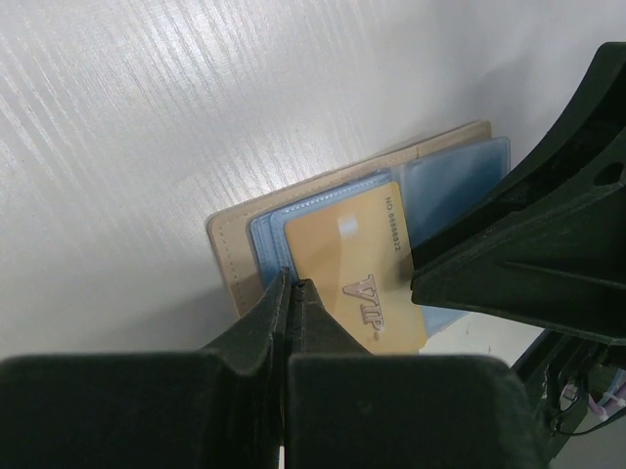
| point (553,450) distance from lens (metres) | 0.361 |
| point (529,161) distance from lens (metres) | 0.159 |
| point (386,285) distance from lens (metres) | 0.169 |
| point (575,65) distance from lens (metres) | 0.248 |
